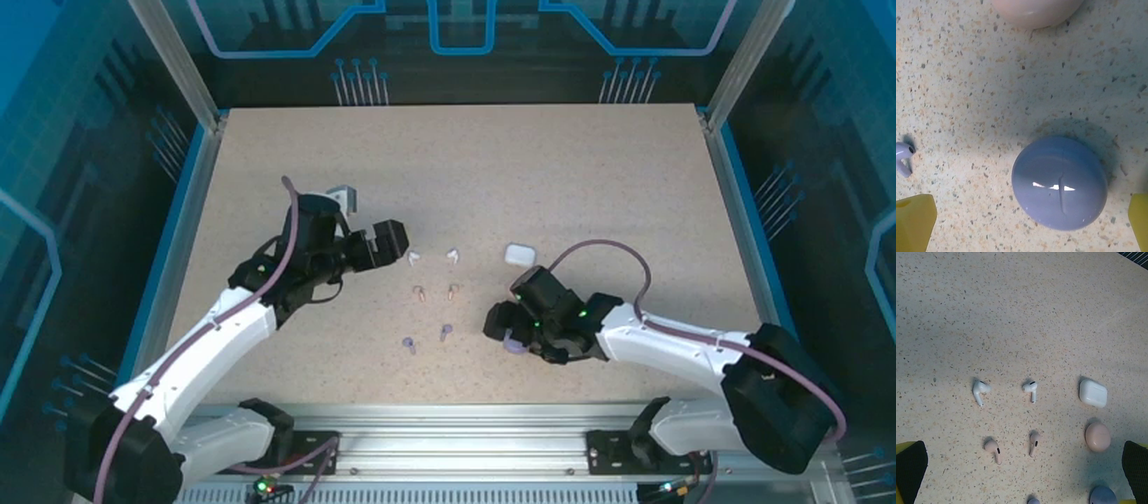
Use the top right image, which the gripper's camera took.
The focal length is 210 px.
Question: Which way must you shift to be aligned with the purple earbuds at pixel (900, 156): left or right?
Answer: left

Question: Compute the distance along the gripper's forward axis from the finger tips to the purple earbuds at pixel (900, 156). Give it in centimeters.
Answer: 6.4

